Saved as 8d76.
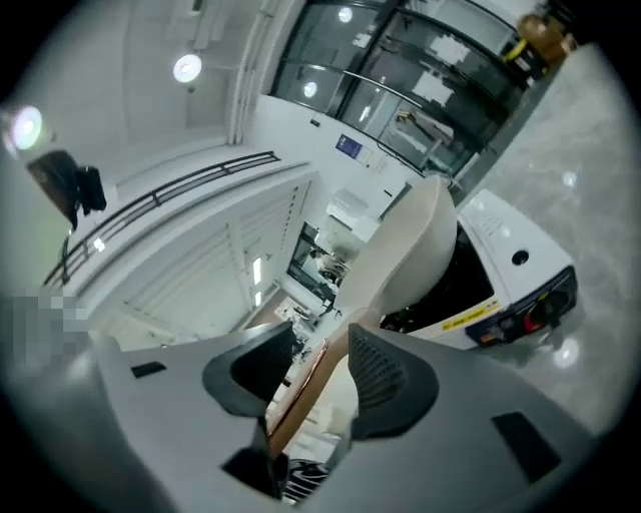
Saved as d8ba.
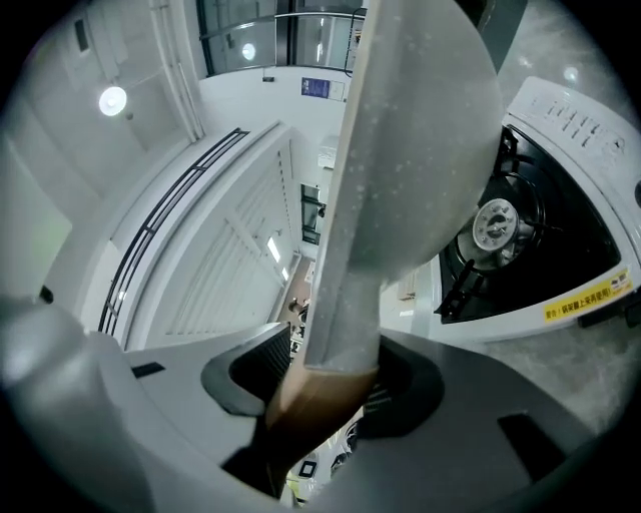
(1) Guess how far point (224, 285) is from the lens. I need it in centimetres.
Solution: Approx. 246 centimeters.
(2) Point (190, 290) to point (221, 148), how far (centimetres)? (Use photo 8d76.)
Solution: Approx. 317 centimeters.
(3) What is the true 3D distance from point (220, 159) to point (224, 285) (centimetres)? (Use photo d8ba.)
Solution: Approx. 206 centimeters.
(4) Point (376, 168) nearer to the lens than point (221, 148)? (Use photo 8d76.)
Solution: Yes.
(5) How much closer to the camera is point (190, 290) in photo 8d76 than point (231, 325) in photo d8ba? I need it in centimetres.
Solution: 92 centimeters.
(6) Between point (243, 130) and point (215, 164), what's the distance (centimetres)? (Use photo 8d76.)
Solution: Approx. 169 centimeters.
